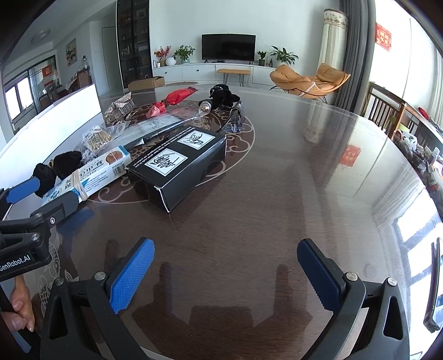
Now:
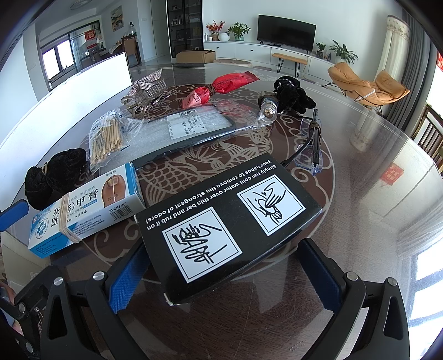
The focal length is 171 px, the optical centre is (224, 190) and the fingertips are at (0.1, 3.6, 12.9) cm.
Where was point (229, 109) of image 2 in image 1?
[179, 112]
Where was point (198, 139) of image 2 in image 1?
[161, 130]
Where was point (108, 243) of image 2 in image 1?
[109, 193]
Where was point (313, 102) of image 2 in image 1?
[237, 97]
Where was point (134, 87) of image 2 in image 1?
[111, 107]
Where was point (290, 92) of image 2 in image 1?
[219, 93]
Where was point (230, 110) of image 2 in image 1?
[179, 113]
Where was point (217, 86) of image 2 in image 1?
[169, 100]
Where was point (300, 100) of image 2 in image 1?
[227, 98]
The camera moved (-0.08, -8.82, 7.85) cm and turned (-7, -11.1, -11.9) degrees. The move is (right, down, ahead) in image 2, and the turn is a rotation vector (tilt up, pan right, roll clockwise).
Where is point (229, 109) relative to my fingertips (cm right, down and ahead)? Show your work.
Match in image 1: (179, 112)
Lens distortion: too large to triangulate
Depth by eye: about 19.9 cm
Right of the camera: about 0.7 cm
Down from the camera: about -10.3 cm
Offset = (right, down, depth) - fingertips = (0.7, -10.3, 19.9) - (0.1, 3.6, 12.9) = (0.6, -13.9, 7.0) cm
Is that point where the fingertips would close? no
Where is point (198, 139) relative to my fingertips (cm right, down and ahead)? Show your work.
Match in image 1: (161, 130)
Lens distortion: too large to triangulate
Depth by eye: about 16.2 cm
Right of the camera: about -2.6 cm
Down from the camera: about -5.0 cm
Offset = (right, down, depth) - fingertips = (-2.6, -5.0, 16.2) - (0.1, 3.6, 12.9) = (-2.7, -8.6, 3.3) cm
Is that point where the fingertips would close? no
